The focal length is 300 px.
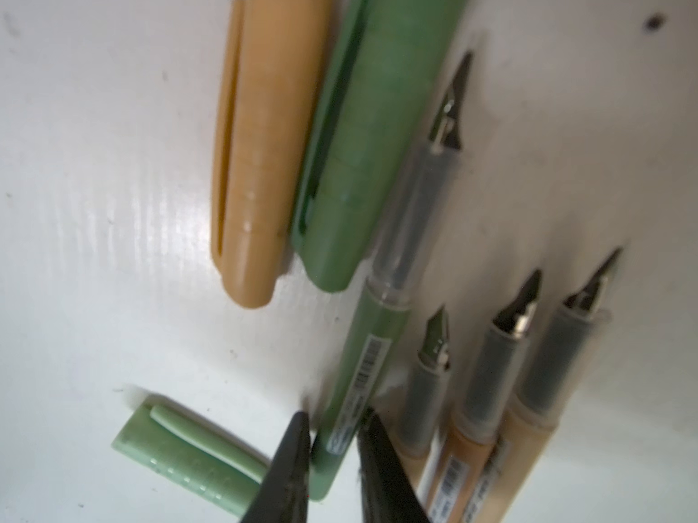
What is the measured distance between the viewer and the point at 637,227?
0.06m

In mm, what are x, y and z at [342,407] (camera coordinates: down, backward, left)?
(36, -81, 2)

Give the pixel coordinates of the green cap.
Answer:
(364,155)

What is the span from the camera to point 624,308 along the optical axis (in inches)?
2.85

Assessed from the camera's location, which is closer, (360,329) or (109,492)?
(360,329)

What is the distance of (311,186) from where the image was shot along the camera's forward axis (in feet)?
0.20

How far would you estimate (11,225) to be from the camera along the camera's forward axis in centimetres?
7.5

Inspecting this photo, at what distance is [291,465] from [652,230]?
90 mm

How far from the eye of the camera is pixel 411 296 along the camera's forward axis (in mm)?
65

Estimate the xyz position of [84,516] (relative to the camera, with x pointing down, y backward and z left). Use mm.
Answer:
(115, -143, 128)

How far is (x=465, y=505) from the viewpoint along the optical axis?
0.332 feet

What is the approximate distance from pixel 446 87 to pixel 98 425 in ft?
0.49

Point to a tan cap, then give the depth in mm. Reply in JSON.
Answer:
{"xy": [257, 170], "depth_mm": 56}

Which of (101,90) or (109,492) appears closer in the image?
(101,90)

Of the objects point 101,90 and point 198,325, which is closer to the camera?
point 101,90

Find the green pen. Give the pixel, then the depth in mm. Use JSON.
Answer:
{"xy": [370, 339], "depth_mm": 70}

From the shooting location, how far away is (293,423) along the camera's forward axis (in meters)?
0.09

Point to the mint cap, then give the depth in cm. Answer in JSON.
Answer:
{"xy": [191, 456], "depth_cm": 10.0}

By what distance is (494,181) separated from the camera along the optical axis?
0.06 metres

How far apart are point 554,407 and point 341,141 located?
0.08 meters

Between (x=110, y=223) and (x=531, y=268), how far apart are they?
0.328 ft
